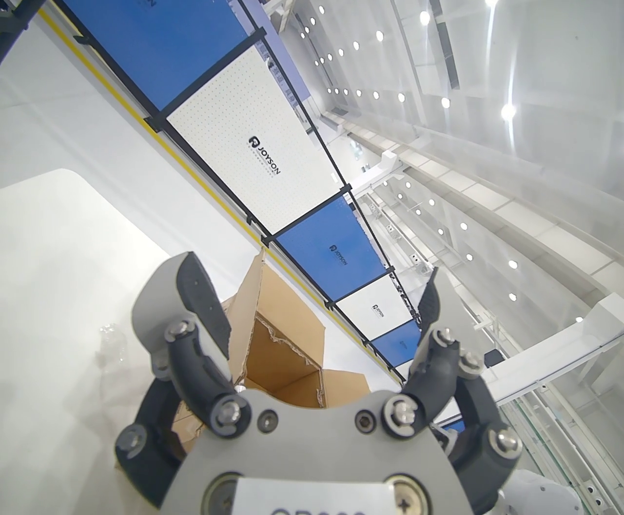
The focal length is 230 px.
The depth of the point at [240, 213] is 2.60 metres.
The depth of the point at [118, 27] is 1.48 metres.
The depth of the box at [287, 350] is 0.52 metres.
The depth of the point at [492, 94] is 5.66 metres.
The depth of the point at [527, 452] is 6.95 metres.
